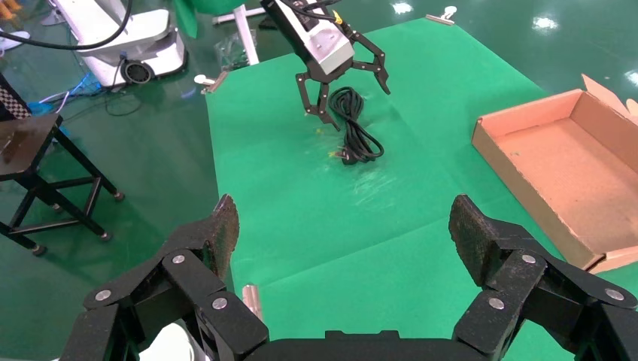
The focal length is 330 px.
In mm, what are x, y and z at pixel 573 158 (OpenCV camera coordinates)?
(377, -39, 485)

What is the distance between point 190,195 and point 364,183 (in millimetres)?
1215

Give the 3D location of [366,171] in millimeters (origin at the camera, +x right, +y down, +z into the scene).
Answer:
(71, -19, 514)

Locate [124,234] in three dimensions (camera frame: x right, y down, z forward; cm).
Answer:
(-84.4, 21.5, 139.8)

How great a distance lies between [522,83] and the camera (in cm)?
61.0

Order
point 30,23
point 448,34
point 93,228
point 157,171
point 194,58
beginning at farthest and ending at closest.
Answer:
point 30,23 → point 194,58 → point 157,171 → point 93,228 → point 448,34

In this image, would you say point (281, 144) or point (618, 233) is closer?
point (618, 233)

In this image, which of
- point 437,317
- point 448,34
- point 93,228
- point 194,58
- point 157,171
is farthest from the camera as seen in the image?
point 194,58

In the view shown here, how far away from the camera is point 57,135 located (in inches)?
47.88

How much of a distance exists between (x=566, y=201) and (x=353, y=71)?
0.454 meters

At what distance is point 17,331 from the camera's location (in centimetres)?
115.4

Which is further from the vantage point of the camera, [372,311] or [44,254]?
[44,254]

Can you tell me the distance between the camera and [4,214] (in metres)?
1.525

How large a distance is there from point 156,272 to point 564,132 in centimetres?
61.4

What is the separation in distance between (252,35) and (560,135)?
2.420 meters

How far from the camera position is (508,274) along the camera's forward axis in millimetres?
90

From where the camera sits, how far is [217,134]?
0.607 metres

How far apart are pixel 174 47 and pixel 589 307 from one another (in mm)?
2548

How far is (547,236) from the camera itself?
0.408 m

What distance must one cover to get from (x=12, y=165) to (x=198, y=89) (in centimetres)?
122.1

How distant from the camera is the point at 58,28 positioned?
9.984 ft

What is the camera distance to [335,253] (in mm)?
430
